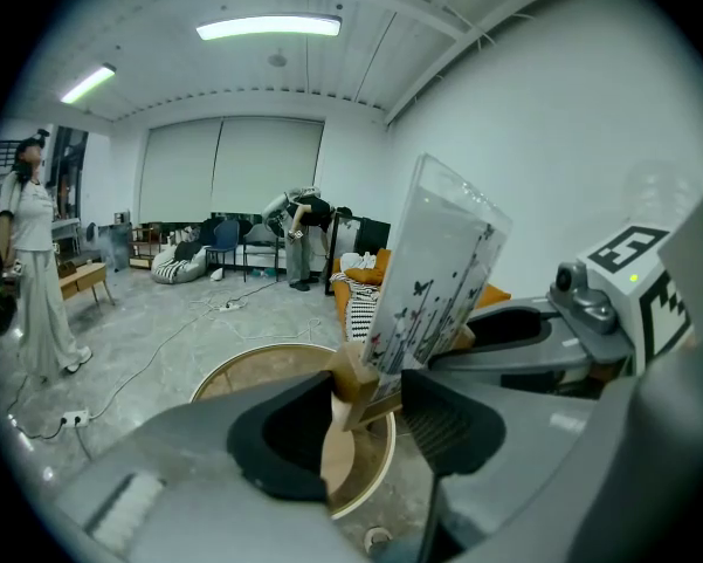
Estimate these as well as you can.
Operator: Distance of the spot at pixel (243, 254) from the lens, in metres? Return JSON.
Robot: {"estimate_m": 2.27}
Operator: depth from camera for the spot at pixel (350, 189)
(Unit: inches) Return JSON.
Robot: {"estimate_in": 93}
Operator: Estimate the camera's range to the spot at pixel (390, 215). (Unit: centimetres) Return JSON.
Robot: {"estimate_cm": 215}
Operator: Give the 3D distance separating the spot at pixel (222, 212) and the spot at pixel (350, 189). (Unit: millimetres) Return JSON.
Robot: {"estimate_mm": 2101}
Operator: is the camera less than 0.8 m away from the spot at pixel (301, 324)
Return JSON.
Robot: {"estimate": false}
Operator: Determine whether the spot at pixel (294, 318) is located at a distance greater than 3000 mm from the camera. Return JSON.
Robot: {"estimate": false}
